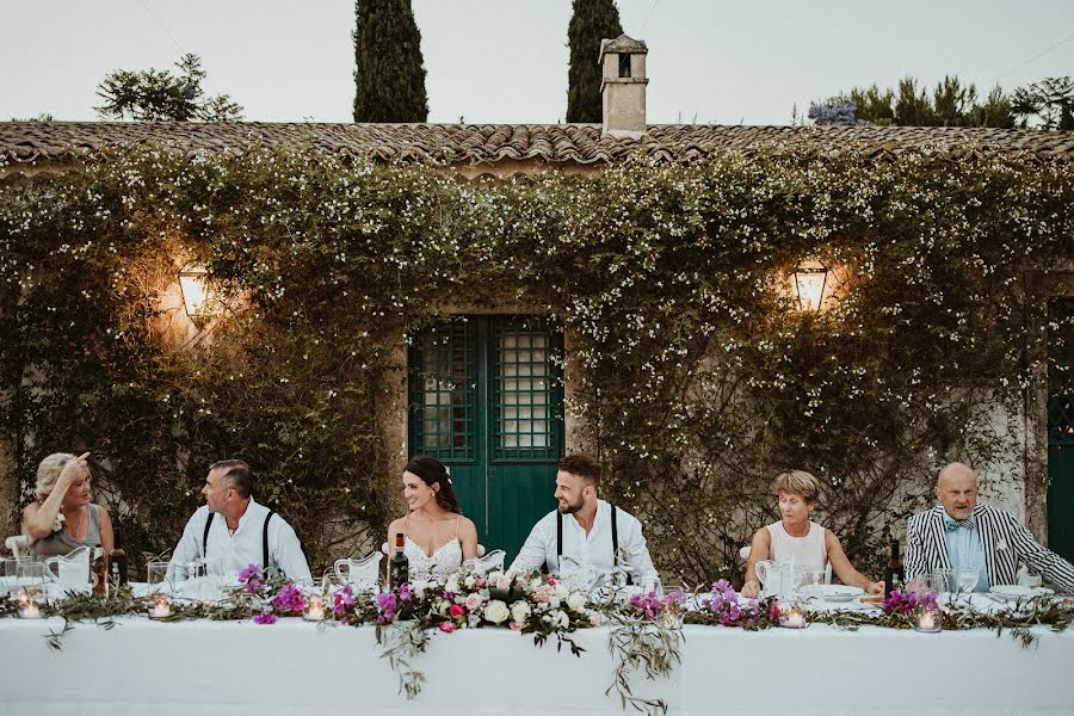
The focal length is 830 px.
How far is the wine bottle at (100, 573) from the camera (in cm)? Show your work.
Edge pixels: (100, 547), (100, 594)
Physical size ≈ 20.0 cm
Apparent size = 594 - 547 = 47 px
Depth = focal length × physical size / apparent size = 830 × 20.0 / 47 = 353.2 cm
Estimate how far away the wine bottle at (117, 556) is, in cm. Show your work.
Edge pixels: (118, 528), (118, 586)
Physical size ≈ 24.4 cm
Apparent size = 586 - 528 = 58 px
Depth = focal length × physical size / apparent size = 830 × 24.4 / 58 = 349.2 cm
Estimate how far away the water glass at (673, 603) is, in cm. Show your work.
Edge pixels: (672, 585), (675, 626)
Physical size ≈ 14.7 cm
Apparent size = √((675 - 672)² + (626 - 585)²) = 41 px
Depth = focal length × physical size / apparent size = 830 × 14.7 / 41 = 297.6 cm
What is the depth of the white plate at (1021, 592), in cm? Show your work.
Edge pixels: (989, 594), (1054, 592)
Physical size ≈ 28.0 cm
Apparent size = √((1054 - 989)² + (594 - 592)²) = 65 px
Depth = focal length × physical size / apparent size = 830 × 28.0 / 65 = 357.5 cm
